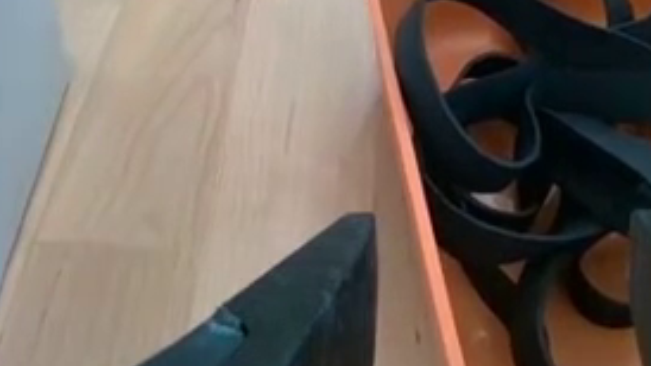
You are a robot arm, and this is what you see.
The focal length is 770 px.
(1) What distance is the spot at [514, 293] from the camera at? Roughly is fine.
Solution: 20 cm.
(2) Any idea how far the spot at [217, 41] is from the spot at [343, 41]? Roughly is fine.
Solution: 4 cm.
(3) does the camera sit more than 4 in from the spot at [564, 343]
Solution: Yes.
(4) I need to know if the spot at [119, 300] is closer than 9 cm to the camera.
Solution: No.
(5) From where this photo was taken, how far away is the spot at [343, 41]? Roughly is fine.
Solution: 28 cm.
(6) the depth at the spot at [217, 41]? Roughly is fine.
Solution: 28 cm.
